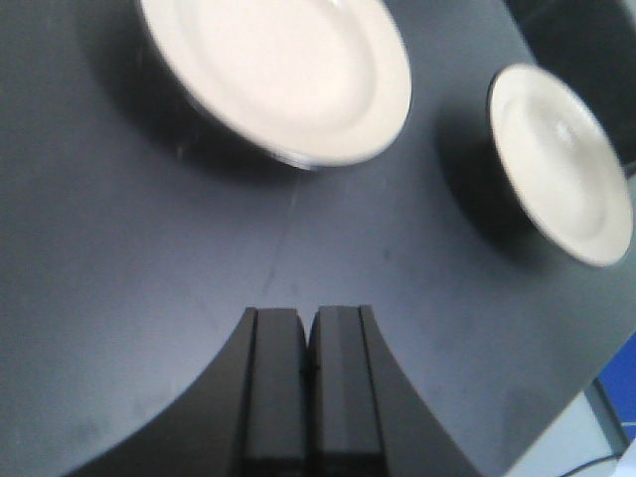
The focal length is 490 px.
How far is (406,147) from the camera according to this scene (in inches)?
17.78

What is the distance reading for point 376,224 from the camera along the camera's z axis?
39.6 centimetres

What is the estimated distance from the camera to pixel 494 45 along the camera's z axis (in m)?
0.610

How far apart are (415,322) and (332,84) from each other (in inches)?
7.52

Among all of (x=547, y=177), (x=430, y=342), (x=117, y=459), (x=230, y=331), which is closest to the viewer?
(x=117, y=459)

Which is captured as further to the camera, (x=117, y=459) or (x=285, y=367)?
(x=285, y=367)

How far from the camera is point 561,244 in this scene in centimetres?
42.5

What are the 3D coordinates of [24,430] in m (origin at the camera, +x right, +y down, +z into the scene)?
(-0.131, 0.099, 0.229)

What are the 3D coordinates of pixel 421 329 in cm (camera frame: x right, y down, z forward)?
(8.9, 8.6, 37.9)

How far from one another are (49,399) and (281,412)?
209 millimetres

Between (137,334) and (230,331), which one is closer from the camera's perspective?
(137,334)

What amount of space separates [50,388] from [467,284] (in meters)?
0.322

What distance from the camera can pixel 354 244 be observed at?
0.376 meters

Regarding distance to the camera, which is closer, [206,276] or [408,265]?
[206,276]

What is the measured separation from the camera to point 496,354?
409mm

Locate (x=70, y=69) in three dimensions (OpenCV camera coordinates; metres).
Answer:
(-0.149, -0.094, 0.310)

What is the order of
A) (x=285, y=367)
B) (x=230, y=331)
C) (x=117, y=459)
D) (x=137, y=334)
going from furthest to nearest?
(x=230, y=331) > (x=137, y=334) > (x=285, y=367) > (x=117, y=459)

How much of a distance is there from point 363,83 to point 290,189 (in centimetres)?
9.8

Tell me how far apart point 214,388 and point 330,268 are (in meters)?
0.276

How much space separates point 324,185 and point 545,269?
25.6 cm

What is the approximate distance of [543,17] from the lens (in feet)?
3.349

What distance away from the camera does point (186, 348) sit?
0.282 m

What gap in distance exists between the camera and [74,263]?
10.56 inches
